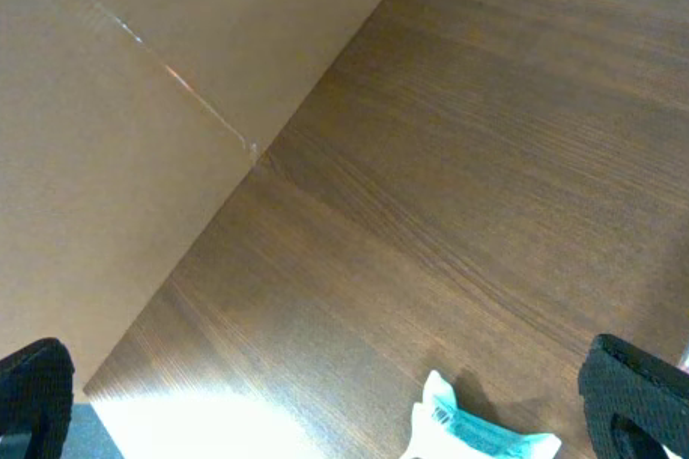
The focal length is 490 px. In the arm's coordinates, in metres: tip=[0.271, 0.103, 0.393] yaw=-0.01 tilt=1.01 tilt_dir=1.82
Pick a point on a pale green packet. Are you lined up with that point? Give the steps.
Pale green packet: at (453, 438)
Where the gripper would land, going straight down: (517, 438)
Offset right in the picture ≈ -0.049 m
Offset up in the picture ≈ 0.000 m
Picture right, in the arm's axes = (cos(yaw), sin(yaw)) = (cos(-0.01), sin(-0.01)) = (1.000, -0.010)
Picture up, in the arm's axes = (-sin(yaw), cos(yaw)) = (0.010, 1.000)
Move = offset right × picture right + offset up × picture up = -0.049 × (1.000, -0.010) + 0.000 × (0.010, 1.000) = (-0.049, 0.000) m
Target = tip + move = (0.271, 0.103) + (-0.049, 0.000) = (0.222, 0.103) m
Distance to move = √((-0.049)² + 0.000²) = 0.049 m
Lined up (within 0.02 m)? 0.049 ≥ 0.02, so no
